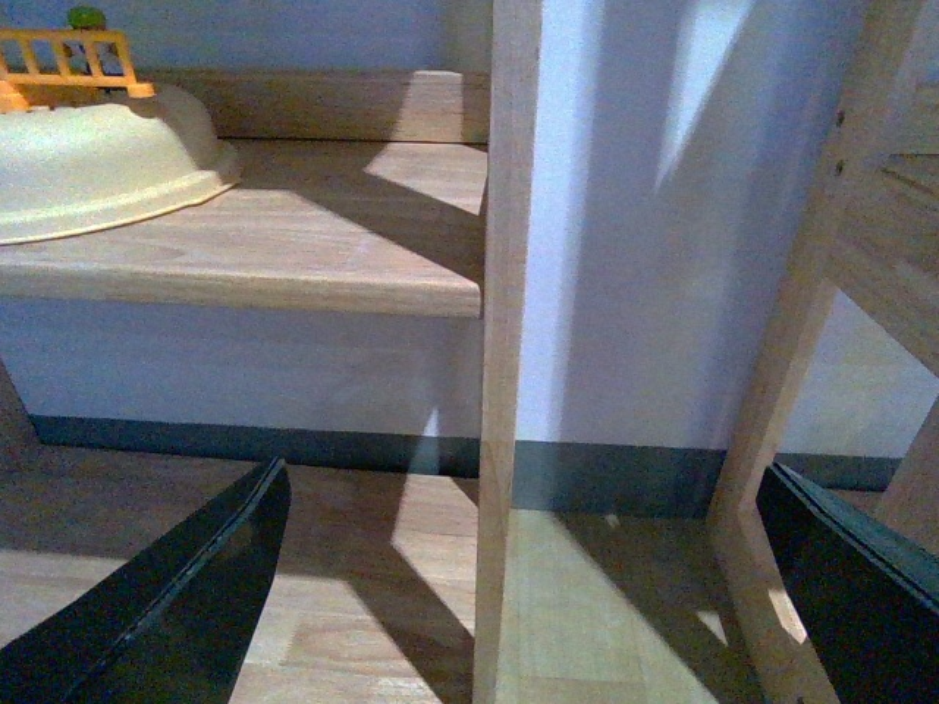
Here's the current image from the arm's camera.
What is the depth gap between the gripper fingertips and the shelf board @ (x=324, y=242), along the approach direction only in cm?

21.0 cm

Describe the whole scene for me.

A light wooden shelf unit stands in front of a pale wall with a dark skirting strip along the bottom. A cream rounded object with an orange plastic railing on top sits on the shelf at the upper left. Strong light throws angular shadows across the wood, and two dark gripper fingers reach in from the lower corners.

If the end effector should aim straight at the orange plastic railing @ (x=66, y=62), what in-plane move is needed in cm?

left 24.1 cm and up 5.1 cm

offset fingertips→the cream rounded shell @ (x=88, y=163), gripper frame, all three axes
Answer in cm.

left 20.1 cm, up 0.9 cm and forward 22.8 cm

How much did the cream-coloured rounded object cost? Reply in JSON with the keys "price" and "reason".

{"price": null, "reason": "The photo doesn't show what the object cost, so I can't tell."}

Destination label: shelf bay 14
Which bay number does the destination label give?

The label gives bay 14.

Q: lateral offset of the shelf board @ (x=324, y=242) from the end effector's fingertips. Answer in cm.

left 8.2 cm

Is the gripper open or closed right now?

The gripper is open, with its two dark fingers spread wide apart.

